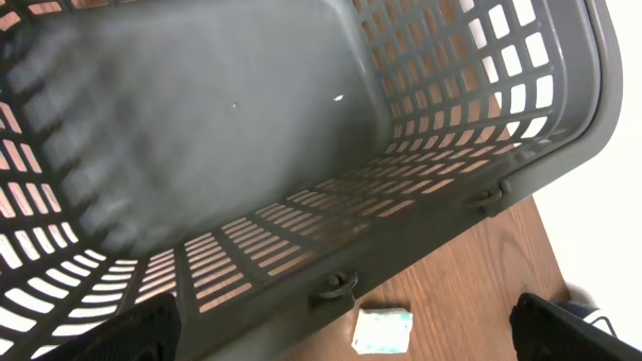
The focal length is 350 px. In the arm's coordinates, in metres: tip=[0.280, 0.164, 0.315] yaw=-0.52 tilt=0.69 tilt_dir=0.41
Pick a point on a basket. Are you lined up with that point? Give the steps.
Basket: at (258, 144)
Spot straight below the gripper: (213, 241)
Error right in the picture ~ 0.044 m
Error up in the picture ~ 0.109 m
Picture right, in the arm's axes = (cos(yaw), sin(yaw)) = (cos(-0.52), sin(-0.52)) = (0.868, -0.497)
Picture up, in the arm's axes = (-sin(yaw), cos(yaw)) = (0.497, 0.868)
Move = error right * picture right + error up * picture up = 0.044 * (0.868, -0.497) + 0.109 * (0.497, 0.868) = (0.092, 0.073) m
Goal = tip + move = (0.280, 0.164) + (0.092, 0.073) = (0.372, 0.237) m
Length of the move = sqrt(0.092**2 + 0.073**2) = 0.117 m
Lined up (within 0.02 m)? 0.117 >= 0.02, so no
